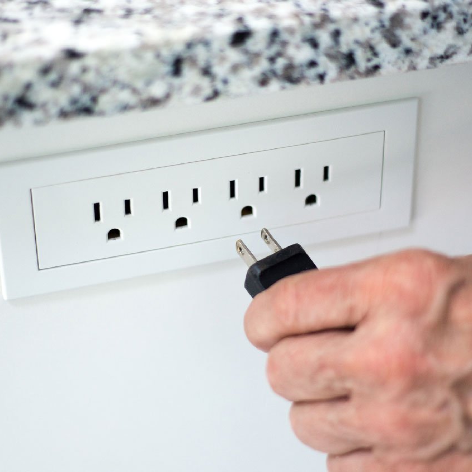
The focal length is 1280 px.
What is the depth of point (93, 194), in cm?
52.5
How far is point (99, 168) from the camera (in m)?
0.52
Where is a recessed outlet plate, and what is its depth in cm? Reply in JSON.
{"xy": [199, 196], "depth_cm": 54.5}
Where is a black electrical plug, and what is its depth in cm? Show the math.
Pixel: (272, 263)
Edges: (248, 268), (308, 255)
Apparent size = sqrt((308 - 248)^2 + (268 - 255)^2) = 61 px
Actual size ≈ 2.4 cm
Distance = focal length * actual size / apparent size = 1280 * 2.4 / 61 = 50.4 cm
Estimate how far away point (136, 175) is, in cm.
52.8
